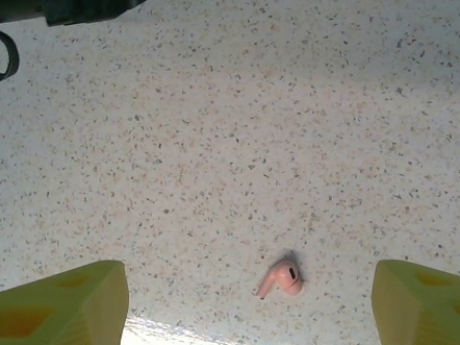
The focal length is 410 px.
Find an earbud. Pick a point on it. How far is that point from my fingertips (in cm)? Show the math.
Where the fingertips would meet: at (249, 280), depth ≈ 9.3 cm
Earbud: at (284, 273), depth ≈ 25.7 cm
Ahead = object depth - fingertip depth = 25.7 - 9.3 = 16.4 cm
Right of the fingertips ≈ 2.5 cm
Down from the fingertips ≈ 5.6 cm
Straight-line distance = sqrt(ahead^2 + right^2 + down^2) = sqrt(16.4^2 + 2.5^2 + 5.6^2) = 17.5 cm
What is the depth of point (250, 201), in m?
0.281
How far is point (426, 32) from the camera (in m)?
0.266
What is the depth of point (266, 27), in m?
0.295
